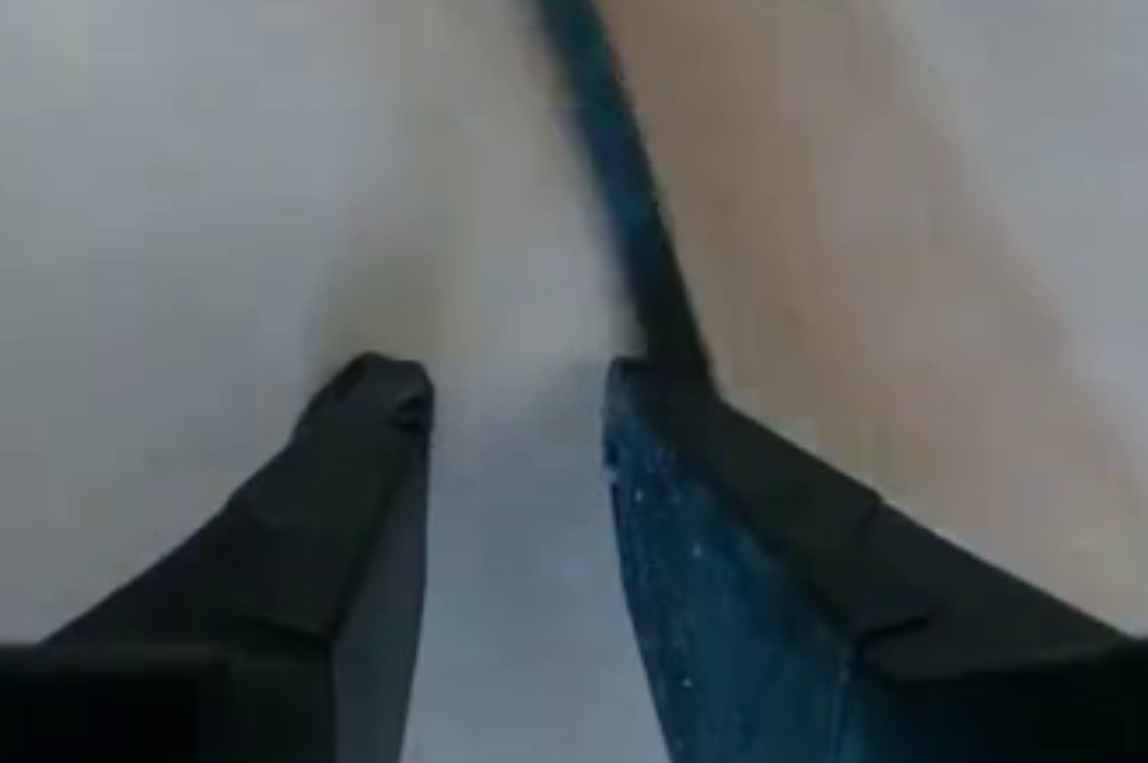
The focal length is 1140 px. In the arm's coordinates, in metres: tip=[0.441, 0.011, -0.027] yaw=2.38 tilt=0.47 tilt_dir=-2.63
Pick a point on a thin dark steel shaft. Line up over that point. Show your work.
Thin dark steel shaft: at (614, 148)
Spot straight below the gripper: (536, 414)
Gap right in the picture ≈ 0.006 m
Gap up in the picture ≈ 0.025 m
Picture right, in the arm's axes = (cos(yaw), sin(yaw)) = (cos(2.38), sin(2.38)) = (-0.724, 0.690)
Picture up, in the arm's axes = (-sin(yaw), cos(yaw)) = (-0.690, -0.724)
Move = gap right × picture right + gap up × picture up = 0.006 × (-0.724, 0.690) + 0.025 × (-0.690, -0.724) = (-0.022, -0.014) m
Goal = tip + move = (0.441, 0.011) + (-0.022, -0.014) = (0.419, -0.003) m
Distance to move = √((-0.022)² + (-0.014)²) = 0.026 m
Lined up to begin with (within 0.02 m)? 0.026 ≥ 0.02, so no
